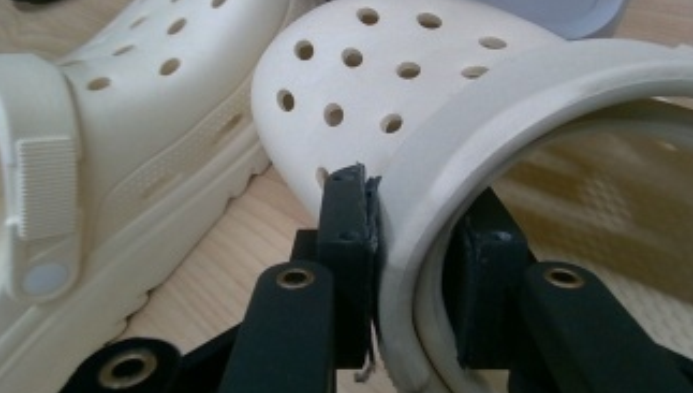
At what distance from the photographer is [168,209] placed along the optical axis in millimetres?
208

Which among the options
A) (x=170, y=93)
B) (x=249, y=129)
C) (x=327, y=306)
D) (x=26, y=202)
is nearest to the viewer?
(x=327, y=306)

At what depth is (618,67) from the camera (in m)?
0.07

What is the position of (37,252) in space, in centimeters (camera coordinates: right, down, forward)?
(-11.3, 2.0, 17.4)

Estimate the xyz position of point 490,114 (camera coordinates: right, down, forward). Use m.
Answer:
(0.024, -0.014, 0.078)

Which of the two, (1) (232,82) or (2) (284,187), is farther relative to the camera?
(2) (284,187)

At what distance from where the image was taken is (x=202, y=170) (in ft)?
0.69

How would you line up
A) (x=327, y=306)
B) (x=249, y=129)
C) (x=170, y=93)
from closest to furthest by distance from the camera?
1. (x=327, y=306)
2. (x=170, y=93)
3. (x=249, y=129)

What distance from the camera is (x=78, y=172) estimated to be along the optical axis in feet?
0.57

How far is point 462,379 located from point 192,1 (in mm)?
184

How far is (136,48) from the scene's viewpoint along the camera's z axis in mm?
191

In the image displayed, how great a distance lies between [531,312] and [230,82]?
160mm

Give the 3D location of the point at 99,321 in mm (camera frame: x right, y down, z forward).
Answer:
(-110, 55, 213)

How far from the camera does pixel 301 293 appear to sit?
0.07 m

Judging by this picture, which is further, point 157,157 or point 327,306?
point 157,157

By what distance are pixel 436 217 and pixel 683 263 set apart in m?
0.10

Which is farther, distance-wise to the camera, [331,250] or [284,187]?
[284,187]

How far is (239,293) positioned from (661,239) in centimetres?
16.3

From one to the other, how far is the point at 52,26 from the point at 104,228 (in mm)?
271

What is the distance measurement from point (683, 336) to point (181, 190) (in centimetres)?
18.9

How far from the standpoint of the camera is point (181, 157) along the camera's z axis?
199 mm

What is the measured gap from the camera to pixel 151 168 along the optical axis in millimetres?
192

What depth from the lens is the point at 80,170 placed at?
6.82 inches
